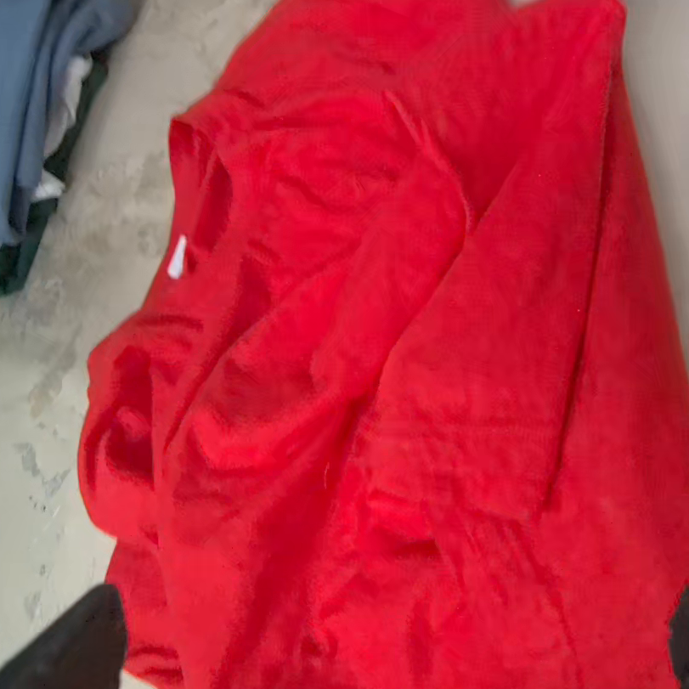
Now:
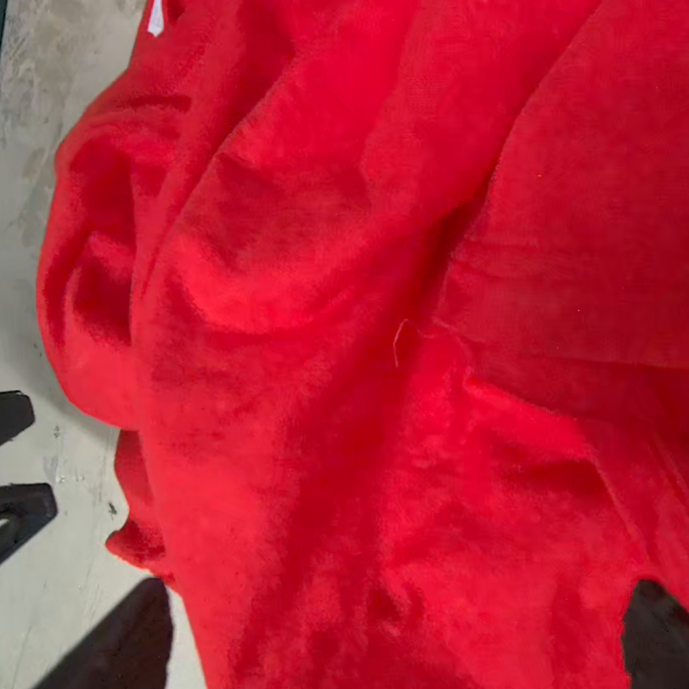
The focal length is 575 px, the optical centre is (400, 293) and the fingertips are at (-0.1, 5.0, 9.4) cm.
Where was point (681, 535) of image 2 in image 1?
[474, 568]
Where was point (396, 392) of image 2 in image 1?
[324, 507]
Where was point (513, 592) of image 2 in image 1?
[390, 624]
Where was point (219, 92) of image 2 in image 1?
[222, 320]
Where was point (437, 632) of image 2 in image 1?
[345, 660]
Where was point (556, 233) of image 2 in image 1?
[409, 410]
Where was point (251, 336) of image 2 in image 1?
[237, 470]
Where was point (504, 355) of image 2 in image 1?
[385, 477]
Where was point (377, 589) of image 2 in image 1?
[308, 636]
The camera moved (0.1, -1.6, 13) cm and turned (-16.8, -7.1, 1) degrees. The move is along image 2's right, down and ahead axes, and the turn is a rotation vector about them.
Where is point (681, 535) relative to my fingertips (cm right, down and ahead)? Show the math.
Match in image 1: (474, 568)
Lens distortion: small, but non-square pixels can throw off triangulation
Depth by eye ≈ 12.6 cm
Right of the camera ≈ 6.2 cm
Down from the camera ≈ 5.0 cm
From the fingertips = (right, down, depth) - fingertips = (6.2, 5.0, 12.6) - (-0.1, 5.0, 9.4) = (6.3, 0.0, 3.2) cm
Between the fingers? no
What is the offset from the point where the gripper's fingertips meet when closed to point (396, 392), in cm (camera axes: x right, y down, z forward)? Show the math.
Match in image 1: (324, 507)
Lens distortion: small, but non-square pixels can throw off triangulation
Depth by eye ≈ 17.5 cm
Right of the camera ≈ -0.1 cm
Down from the camera ≈ 2.8 cm
From the fingertips = (right, down, depth) - fingertips = (-0.1, 2.8, 17.5) - (-0.1, 5.0, 9.4) = (0.0, -2.2, 8.1) cm
Between the fingers? no
